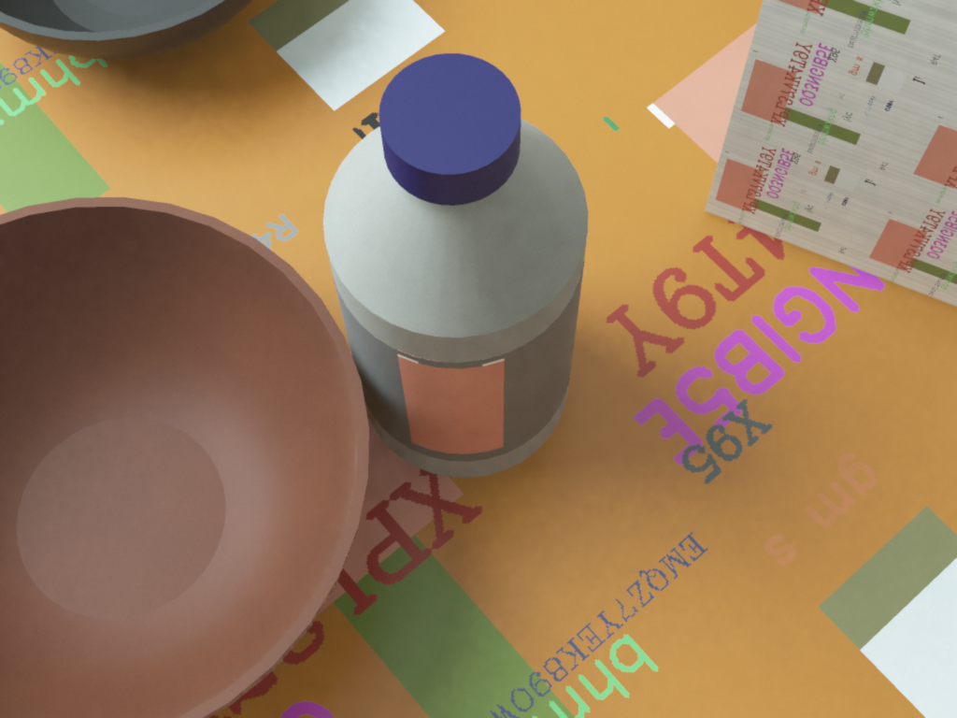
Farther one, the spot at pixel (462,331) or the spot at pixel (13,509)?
The spot at pixel (13,509).
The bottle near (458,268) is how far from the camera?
12.4 inches.
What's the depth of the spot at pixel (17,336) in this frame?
16.4 inches.
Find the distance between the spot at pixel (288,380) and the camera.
16.1 inches.
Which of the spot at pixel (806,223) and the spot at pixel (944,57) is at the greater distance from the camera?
The spot at pixel (806,223).
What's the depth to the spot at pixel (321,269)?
17.6 inches.
